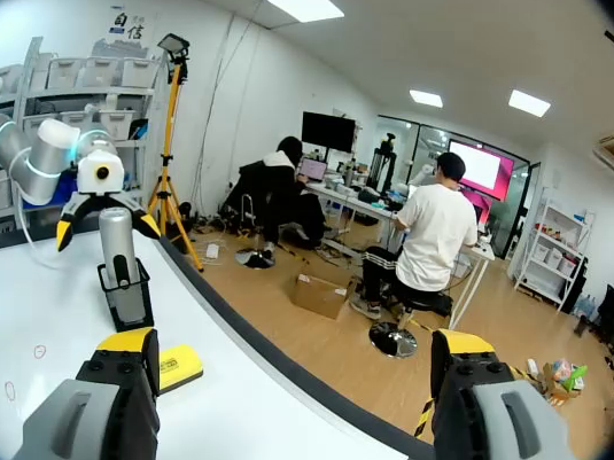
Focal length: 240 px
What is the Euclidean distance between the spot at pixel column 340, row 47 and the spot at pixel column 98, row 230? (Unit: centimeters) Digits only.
370

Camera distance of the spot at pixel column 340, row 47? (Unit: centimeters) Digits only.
280

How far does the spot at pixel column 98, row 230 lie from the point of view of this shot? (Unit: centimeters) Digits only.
53

